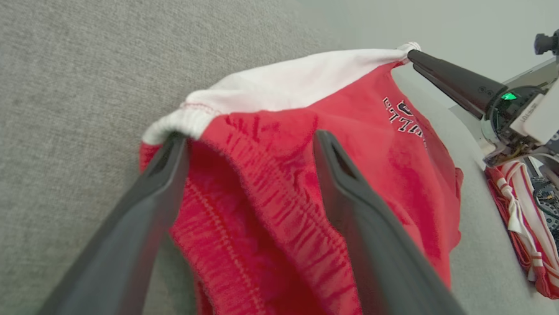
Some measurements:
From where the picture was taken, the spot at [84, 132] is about 10.1 cm away.
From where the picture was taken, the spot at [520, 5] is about 70.4 cm away.
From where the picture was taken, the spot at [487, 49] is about 83.5 cm away.
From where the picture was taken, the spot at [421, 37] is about 76.0 cm away.
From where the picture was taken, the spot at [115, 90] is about 11.5 cm away.
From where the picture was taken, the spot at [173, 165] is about 8.3 cm away.
